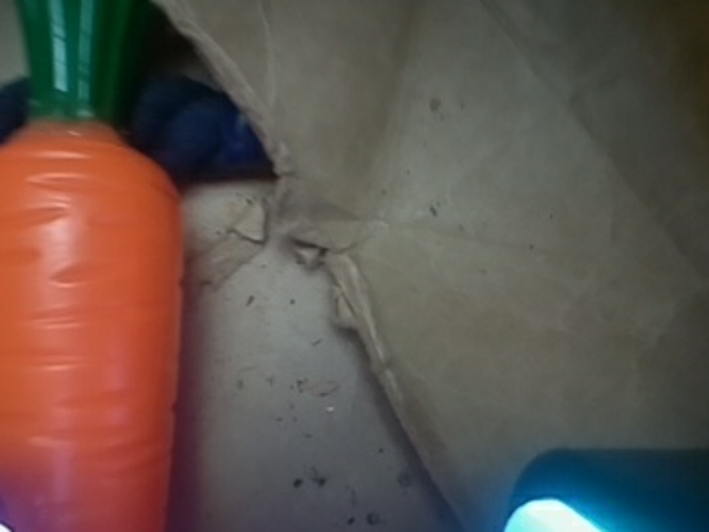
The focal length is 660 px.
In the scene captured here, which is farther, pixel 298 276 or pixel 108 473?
pixel 298 276

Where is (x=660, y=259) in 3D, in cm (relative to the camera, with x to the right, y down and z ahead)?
(5.4, -0.1, 12.4)

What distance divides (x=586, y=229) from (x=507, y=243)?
0.015 meters

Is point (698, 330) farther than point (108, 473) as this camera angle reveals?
Yes

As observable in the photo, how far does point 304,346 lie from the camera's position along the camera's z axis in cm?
11.0

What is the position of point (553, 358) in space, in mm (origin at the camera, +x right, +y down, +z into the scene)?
(34, 16, 119)

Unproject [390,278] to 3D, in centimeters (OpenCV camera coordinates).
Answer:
(0.6, 0.2, 11.3)

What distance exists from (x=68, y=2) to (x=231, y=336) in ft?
0.187

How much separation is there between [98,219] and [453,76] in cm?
6.9

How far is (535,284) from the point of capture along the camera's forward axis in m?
0.119

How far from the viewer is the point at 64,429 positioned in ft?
0.256

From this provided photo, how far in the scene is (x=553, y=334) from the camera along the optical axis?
4.69 inches

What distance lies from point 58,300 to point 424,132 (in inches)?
2.69

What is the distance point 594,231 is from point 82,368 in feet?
0.295

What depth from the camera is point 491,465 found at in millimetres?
114

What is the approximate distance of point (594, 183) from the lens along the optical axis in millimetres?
123

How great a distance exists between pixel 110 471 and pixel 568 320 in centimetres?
8.1

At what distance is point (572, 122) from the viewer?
12.3 cm

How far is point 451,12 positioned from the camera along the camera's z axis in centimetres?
12.0

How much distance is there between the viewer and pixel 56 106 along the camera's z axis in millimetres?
88
